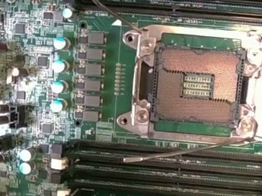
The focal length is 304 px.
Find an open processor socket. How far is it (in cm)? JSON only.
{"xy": [195, 87], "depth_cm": 20.5}
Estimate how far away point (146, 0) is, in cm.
20.0
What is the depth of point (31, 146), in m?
0.215
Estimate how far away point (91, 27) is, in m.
0.204
